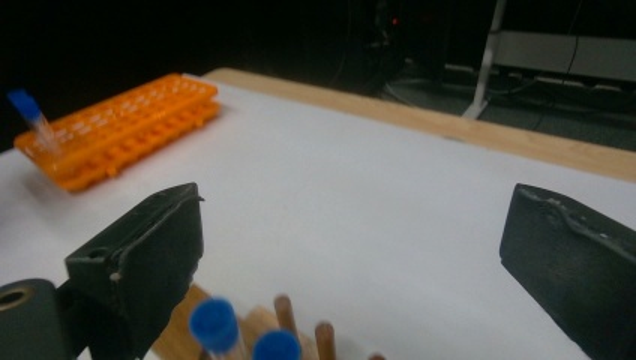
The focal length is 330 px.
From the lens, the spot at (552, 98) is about 170 centimetres away.
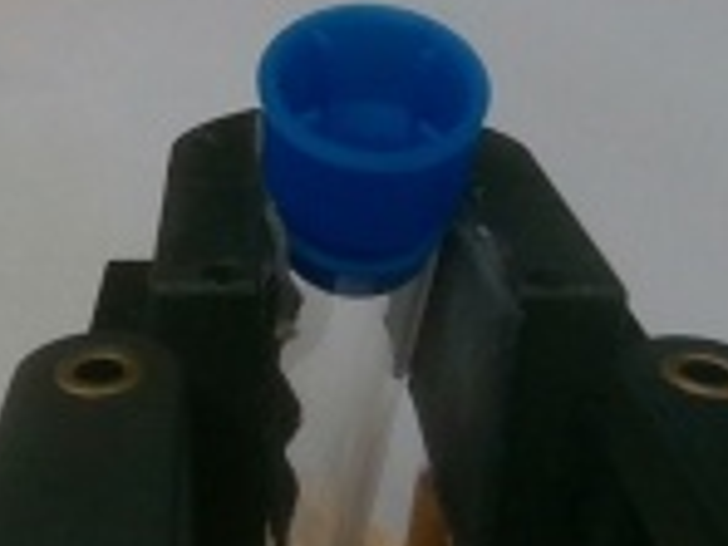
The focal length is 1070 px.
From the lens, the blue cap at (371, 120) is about 8 centimetres away.
